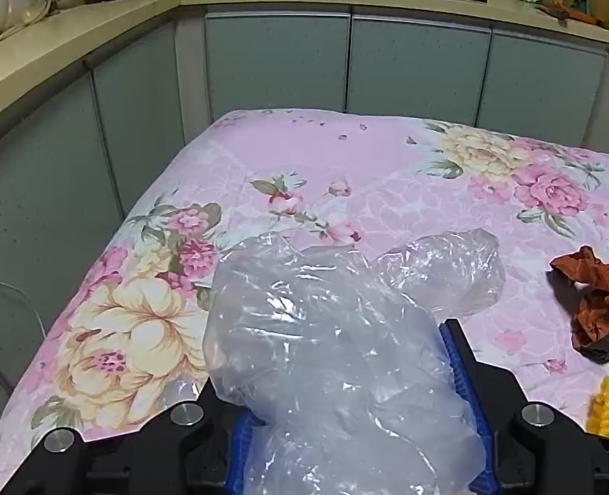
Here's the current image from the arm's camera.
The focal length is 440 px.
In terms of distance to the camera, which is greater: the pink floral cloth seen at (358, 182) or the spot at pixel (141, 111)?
spot at pixel (141, 111)
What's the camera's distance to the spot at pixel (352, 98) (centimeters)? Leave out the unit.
107.8
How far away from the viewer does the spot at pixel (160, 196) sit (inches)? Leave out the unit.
13.6
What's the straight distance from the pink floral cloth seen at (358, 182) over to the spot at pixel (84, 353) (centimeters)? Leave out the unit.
24.9
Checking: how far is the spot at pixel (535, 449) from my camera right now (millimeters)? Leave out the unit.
64
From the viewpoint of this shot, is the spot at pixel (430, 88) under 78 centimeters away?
no
